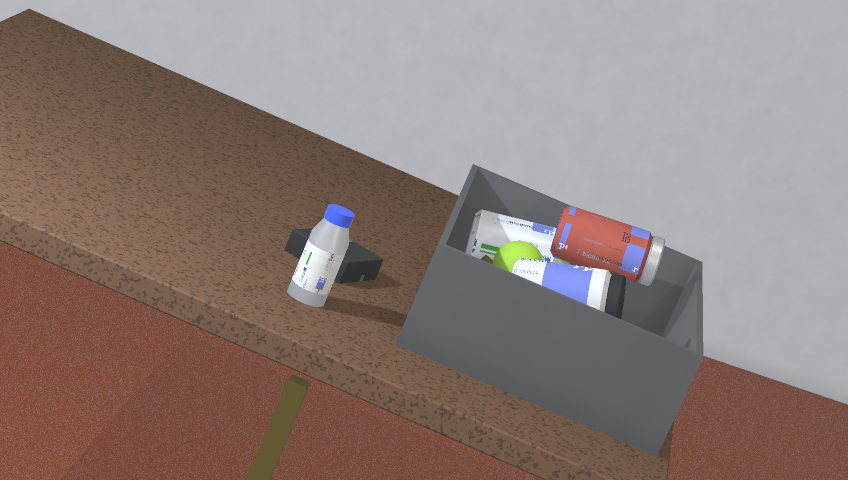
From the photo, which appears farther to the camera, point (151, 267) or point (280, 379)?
point (280, 379)

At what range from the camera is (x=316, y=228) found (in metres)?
2.519

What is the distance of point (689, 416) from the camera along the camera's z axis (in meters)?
5.983

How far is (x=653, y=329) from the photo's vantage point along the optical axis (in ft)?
9.489

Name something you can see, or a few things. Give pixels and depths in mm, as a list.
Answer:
- jar (607, 245): 2732 mm

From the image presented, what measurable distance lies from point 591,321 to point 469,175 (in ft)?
1.249

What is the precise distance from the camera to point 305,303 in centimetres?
252.7

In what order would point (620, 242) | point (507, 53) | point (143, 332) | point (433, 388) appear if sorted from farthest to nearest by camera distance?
point (507, 53), point (143, 332), point (620, 242), point (433, 388)

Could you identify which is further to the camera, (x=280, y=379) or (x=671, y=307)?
(x=280, y=379)

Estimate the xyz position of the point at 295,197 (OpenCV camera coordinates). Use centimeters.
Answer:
(-15.5, -5.1, 288.8)

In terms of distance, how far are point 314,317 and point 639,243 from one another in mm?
438

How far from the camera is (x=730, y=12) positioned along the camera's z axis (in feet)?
20.425

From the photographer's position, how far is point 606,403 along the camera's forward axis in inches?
98.87

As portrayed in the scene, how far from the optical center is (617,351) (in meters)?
2.496

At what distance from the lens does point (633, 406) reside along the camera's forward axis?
2.509 meters

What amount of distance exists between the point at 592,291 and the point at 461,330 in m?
0.144

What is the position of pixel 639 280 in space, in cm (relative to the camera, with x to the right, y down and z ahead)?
(24.8, 4.7, 275.3)

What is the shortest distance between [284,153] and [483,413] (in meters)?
0.730
